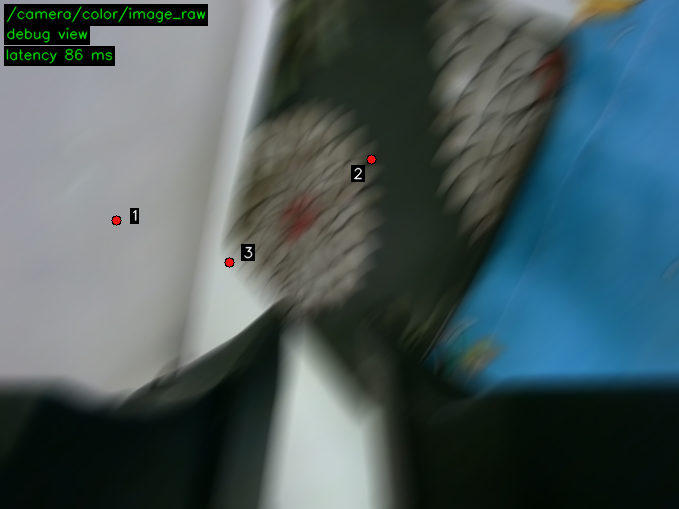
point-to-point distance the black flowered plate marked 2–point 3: 20 centimetres
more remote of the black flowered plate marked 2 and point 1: point 1
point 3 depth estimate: 39 centimetres
